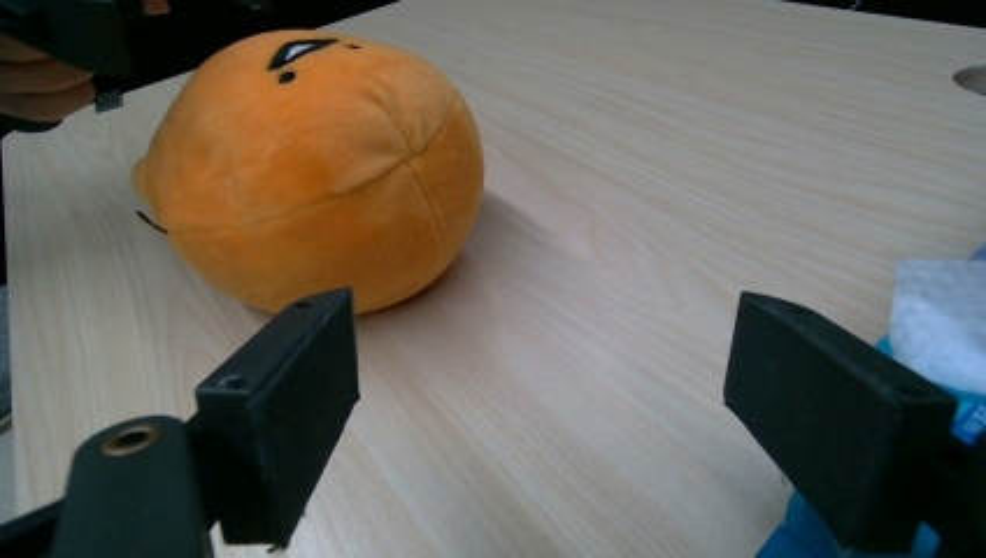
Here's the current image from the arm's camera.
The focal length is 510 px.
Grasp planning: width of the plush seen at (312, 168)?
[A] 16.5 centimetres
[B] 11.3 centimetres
[B] 11.3 centimetres
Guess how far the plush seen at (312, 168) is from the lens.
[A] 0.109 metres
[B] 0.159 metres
[B] 0.159 metres
